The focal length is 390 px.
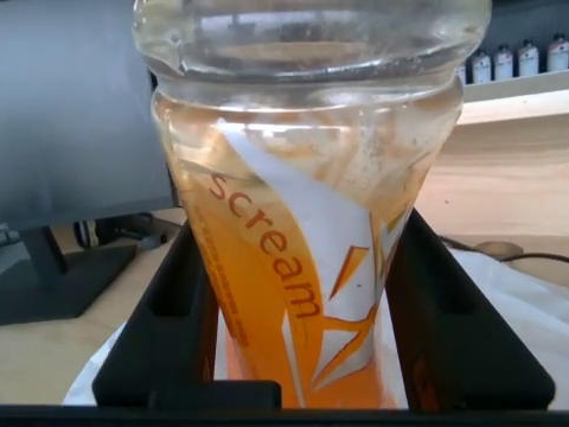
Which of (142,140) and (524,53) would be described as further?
(524,53)

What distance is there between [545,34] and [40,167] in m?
1.949

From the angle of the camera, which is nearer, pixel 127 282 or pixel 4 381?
pixel 4 381

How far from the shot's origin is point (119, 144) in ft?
1.421

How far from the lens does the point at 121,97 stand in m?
0.425

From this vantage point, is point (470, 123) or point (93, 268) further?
point (93, 268)

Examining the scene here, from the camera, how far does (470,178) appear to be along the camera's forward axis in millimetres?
438

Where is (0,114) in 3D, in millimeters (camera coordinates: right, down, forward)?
(-355, -124, 471)

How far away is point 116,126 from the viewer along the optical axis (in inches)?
16.94

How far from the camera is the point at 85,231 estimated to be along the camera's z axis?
65.1cm

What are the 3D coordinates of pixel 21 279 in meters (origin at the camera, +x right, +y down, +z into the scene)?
(-0.395, 0.099, 0.568)

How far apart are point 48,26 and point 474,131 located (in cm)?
49.1

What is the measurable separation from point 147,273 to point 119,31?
11.76 inches

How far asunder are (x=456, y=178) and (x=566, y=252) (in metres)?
0.129

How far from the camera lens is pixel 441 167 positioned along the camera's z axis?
44.6 cm

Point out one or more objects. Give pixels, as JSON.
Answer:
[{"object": "bottle", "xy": [309, 178]}]

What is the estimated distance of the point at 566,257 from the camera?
1.287ft

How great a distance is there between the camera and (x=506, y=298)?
213mm
